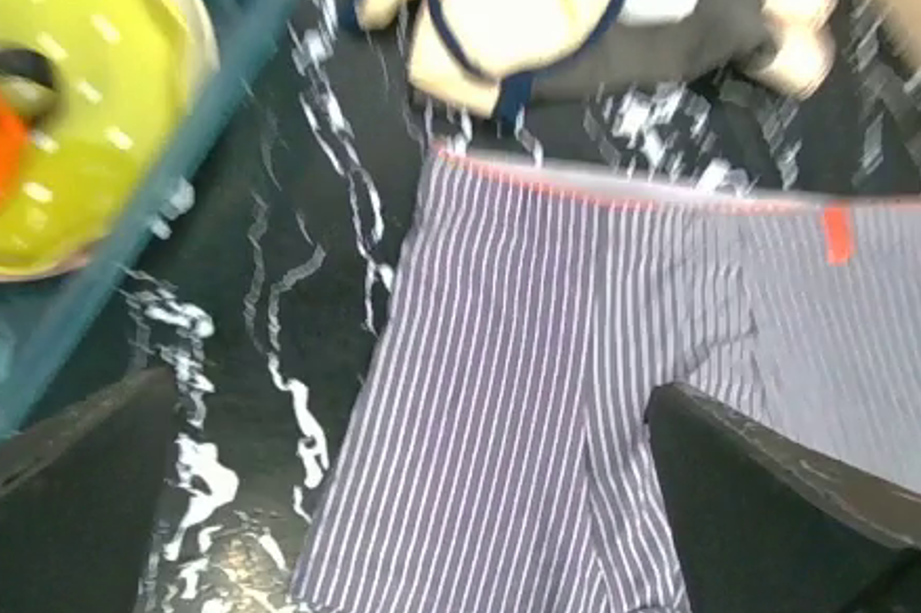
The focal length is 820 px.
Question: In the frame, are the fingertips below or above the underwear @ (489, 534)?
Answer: Above.

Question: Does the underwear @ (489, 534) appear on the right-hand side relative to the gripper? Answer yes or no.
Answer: Yes

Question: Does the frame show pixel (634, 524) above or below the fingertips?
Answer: Below.

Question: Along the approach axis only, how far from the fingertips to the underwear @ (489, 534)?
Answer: Approximately 3.4 inches.

